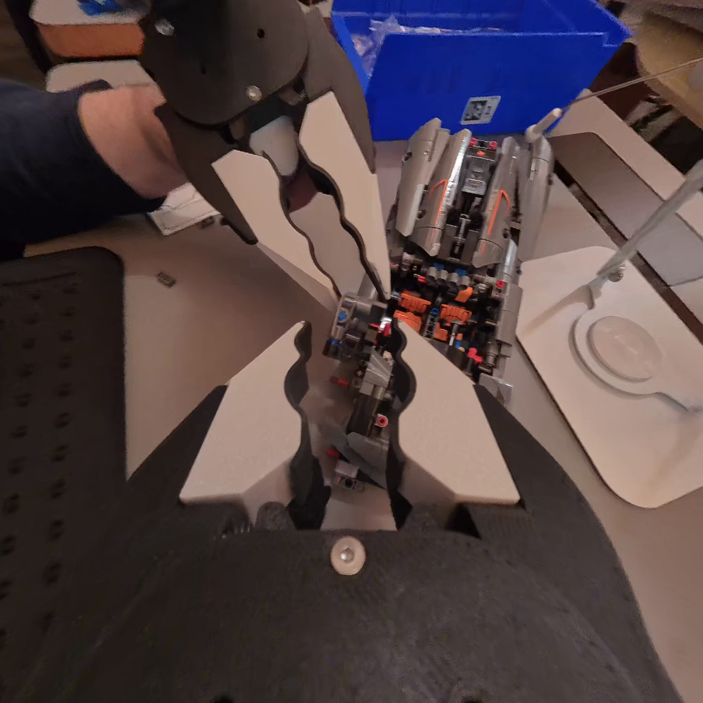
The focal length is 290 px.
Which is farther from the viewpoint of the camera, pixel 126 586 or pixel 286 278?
pixel 286 278

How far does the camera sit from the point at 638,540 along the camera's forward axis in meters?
0.207

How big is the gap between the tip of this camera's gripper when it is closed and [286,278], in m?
0.150

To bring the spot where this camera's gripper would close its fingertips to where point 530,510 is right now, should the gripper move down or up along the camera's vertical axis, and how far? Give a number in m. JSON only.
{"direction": "down", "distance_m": 0.047}

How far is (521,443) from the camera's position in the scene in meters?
0.074

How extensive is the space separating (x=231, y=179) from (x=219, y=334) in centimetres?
13.7

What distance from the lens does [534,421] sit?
23.8 cm

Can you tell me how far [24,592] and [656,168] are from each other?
0.729m

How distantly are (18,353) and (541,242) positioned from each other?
47.2 centimetres

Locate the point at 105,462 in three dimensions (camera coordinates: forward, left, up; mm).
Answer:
(192, 160, -72)

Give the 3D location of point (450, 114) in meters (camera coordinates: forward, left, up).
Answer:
(0.360, -0.121, 0.290)

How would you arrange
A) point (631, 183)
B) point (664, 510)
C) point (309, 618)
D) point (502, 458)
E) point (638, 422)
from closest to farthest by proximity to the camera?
point (309, 618), point (502, 458), point (664, 510), point (638, 422), point (631, 183)

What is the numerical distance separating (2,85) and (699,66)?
448 mm

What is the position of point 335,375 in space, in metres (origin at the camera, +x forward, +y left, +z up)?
(0.242, 0.013, -0.020)

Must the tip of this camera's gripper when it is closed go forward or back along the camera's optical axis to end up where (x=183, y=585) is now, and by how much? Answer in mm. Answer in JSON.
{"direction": "back", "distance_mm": 107}

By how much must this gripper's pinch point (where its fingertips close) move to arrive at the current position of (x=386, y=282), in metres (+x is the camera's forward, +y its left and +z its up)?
(0.014, -0.019, 0.024)

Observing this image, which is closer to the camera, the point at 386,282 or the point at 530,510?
the point at 530,510

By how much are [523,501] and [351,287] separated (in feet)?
0.783

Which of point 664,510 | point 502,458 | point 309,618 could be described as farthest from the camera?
point 664,510

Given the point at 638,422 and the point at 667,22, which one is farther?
the point at 638,422

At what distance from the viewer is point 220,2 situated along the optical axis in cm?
12.7

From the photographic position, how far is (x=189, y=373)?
0.234 m

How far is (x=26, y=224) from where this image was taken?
0.840 ft

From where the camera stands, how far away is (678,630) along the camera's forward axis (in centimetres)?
18.7

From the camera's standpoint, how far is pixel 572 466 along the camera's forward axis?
226 mm

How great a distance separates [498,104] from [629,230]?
0.215 meters

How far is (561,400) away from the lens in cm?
24.4
